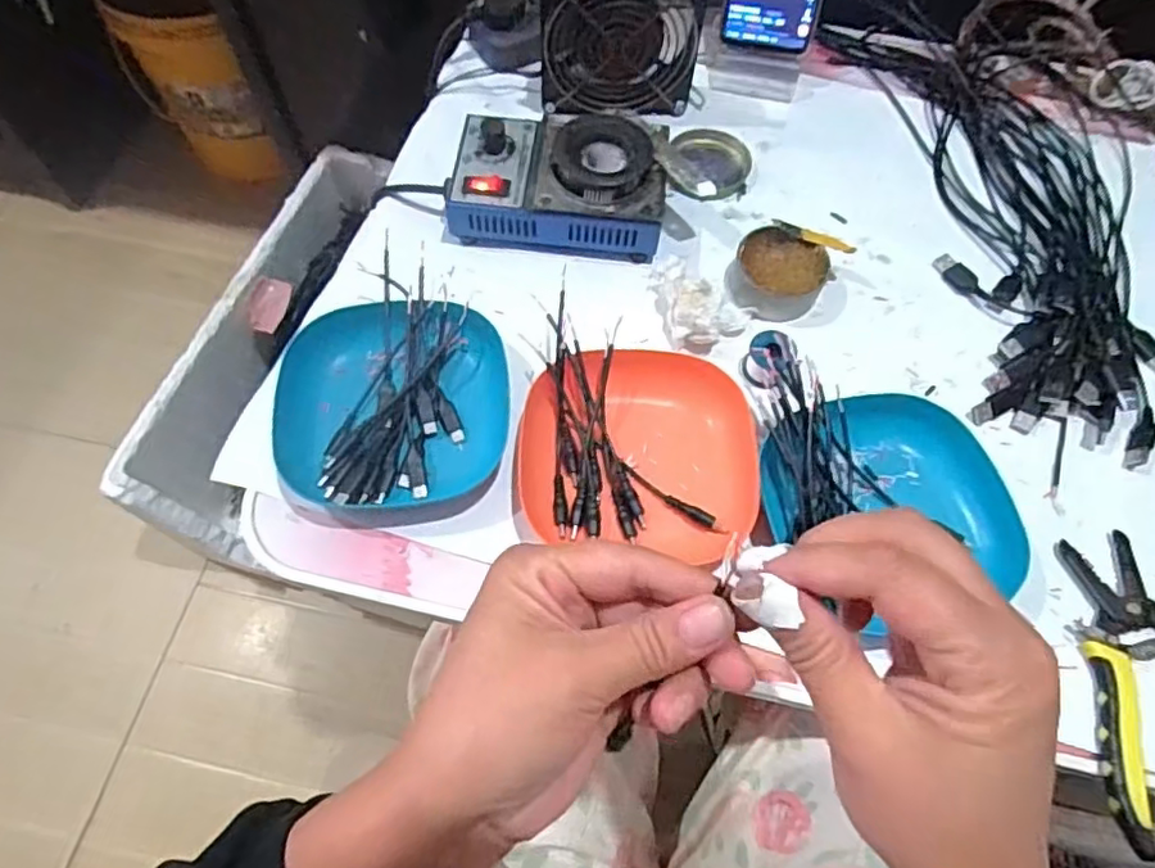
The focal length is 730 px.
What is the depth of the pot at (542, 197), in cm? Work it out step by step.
Edge pixels: (452, 171), (665, 194)
Actual span: about 15.6 cm
Span in pixels = sqrt((665 - 452)^2 + (194 - 171)^2) = 214 px
Distance = focal length * actual span / span in pixels = 730 * 15.6 / 214 = 53.2 cm
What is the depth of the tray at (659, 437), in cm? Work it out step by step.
Edge pixels: (514, 458), (758, 458)
Actual span: about 15.1 cm
Span in pixels = 758 - 514 = 244 px
Distance = focal length * actual span / span in pixels = 730 * 15.1 / 244 = 45.2 cm
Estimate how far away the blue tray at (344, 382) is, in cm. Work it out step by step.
Edge pixels: (271, 414), (509, 414)
Actual span: about 14.8 cm
Span in pixels = 509 - 271 = 238 px
Distance = focal length * actual span / span in pixels = 730 * 14.8 / 238 = 45.4 cm
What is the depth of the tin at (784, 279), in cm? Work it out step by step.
Edge pixels: (737, 245), (825, 285)
Actual span: about 6.8 cm
Span in pixels = sqrt((825 - 737)^2 + (285 - 245)^2) = 97 px
Distance = focal length * actual span / span in pixels = 730 * 6.8 / 97 = 51.2 cm
